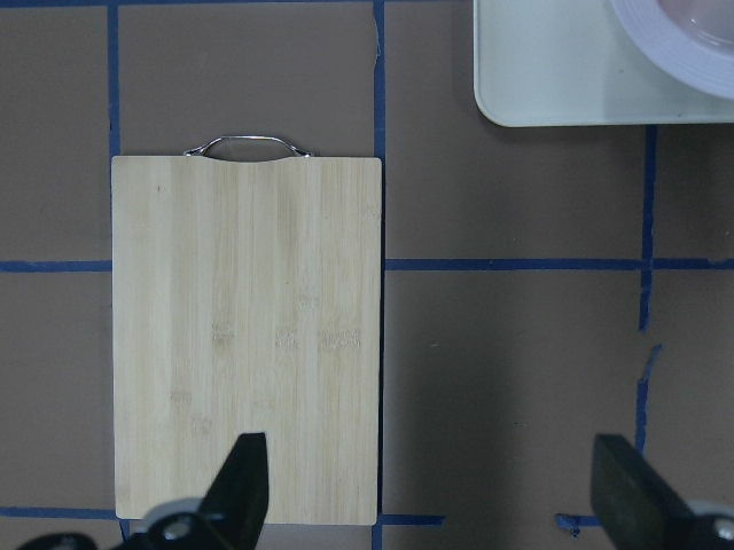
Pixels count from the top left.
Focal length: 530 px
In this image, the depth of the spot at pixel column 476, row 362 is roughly 19.1 inches.
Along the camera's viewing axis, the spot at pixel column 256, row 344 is 19.0 inches out.
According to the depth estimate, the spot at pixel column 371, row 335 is 18.8 inches from the camera.
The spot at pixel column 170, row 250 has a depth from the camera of 18.8 inches.
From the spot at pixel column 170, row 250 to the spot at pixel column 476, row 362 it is 11.6 inches.
